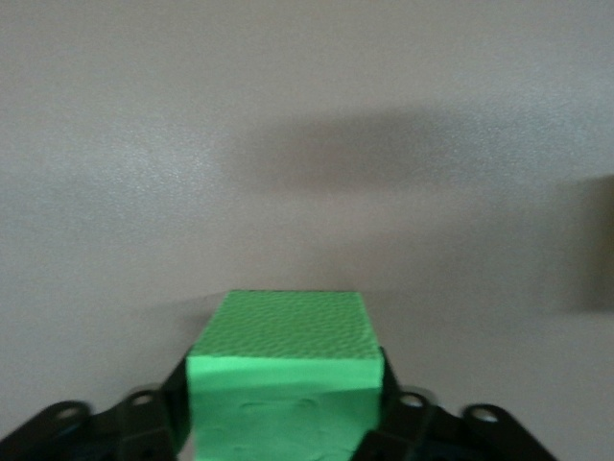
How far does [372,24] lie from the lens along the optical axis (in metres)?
0.15

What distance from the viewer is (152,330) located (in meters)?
0.17

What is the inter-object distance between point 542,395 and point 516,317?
4.5 centimetres

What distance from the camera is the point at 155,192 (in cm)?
16.3

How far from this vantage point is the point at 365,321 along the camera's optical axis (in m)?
0.14

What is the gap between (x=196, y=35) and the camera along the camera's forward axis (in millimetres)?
152

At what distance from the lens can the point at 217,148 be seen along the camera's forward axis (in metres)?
0.16

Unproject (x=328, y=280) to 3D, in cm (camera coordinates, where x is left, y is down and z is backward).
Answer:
(-0.9, 2.1, -17.1)

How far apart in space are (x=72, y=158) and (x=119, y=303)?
67mm

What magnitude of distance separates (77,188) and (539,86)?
8.07 inches

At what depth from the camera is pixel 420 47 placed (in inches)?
6.05

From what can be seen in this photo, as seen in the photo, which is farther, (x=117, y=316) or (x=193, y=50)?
(x=117, y=316)

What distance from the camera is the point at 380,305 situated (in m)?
0.17

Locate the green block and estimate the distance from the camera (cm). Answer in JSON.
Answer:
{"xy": [283, 370], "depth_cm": 11.5}

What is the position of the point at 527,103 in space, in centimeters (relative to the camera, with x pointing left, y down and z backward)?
(-9.3, -5.6, -15.8)

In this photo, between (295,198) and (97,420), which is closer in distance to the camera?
(97,420)

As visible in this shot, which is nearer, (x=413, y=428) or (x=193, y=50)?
(x=413, y=428)

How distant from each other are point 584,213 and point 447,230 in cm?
6.3
